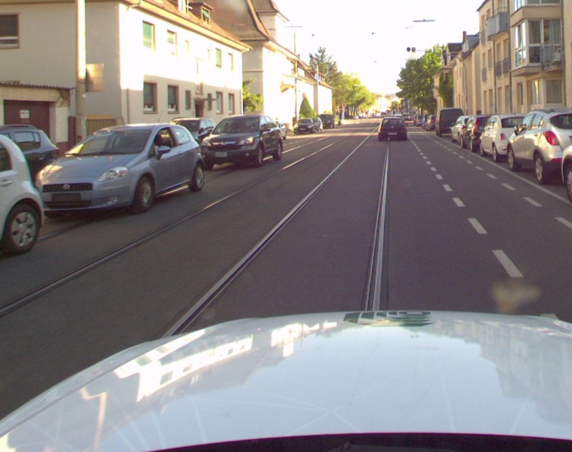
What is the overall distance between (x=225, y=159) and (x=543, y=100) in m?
15.0

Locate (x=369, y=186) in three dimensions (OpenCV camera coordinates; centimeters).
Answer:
(178, -80, 1112)

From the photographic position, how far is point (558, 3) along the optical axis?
69.1 ft

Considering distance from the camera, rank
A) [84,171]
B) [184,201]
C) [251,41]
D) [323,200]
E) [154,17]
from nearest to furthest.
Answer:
[84,171], [323,200], [184,201], [154,17], [251,41]

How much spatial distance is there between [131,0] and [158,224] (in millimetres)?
18627

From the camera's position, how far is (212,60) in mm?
34265

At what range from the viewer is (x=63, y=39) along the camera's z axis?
23.5m

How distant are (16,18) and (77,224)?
19.3m

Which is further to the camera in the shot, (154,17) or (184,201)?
(154,17)

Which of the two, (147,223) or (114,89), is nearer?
(147,223)

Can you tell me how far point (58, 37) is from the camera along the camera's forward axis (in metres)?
23.6

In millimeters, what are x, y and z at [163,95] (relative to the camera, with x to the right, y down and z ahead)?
(-6040, -6560, 27531)

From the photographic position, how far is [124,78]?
77.0 ft

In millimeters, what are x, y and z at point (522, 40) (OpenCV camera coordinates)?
(11081, -8372, 22431)

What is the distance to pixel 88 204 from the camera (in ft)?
29.3

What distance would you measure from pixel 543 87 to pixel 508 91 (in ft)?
24.4

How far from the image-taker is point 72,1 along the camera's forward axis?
2315cm

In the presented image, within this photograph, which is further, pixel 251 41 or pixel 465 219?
pixel 251 41

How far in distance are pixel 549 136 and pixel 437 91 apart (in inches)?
2652

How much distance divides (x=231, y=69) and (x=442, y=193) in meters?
31.6

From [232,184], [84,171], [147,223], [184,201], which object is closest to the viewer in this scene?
[147,223]

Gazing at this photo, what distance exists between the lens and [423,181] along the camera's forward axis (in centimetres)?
1173

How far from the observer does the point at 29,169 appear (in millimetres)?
7182
